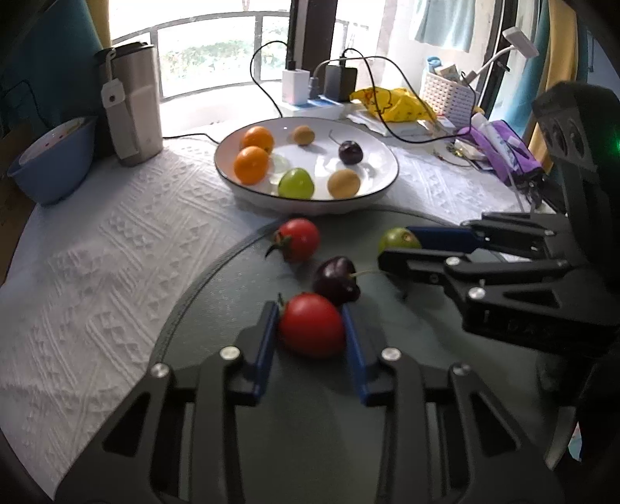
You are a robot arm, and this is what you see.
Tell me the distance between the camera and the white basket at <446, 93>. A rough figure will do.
Roughly 32 cm.
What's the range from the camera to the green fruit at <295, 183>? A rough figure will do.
It's about 17 cm away.
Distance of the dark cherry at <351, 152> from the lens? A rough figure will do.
23 cm or so.
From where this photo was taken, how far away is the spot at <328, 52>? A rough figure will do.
Approximately 34 cm.
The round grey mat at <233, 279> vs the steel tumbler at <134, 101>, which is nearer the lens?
Closer: the round grey mat
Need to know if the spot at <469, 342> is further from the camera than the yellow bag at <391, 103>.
no
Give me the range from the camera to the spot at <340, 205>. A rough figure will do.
Its depth is about 16 cm.
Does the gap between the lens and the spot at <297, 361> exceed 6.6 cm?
yes
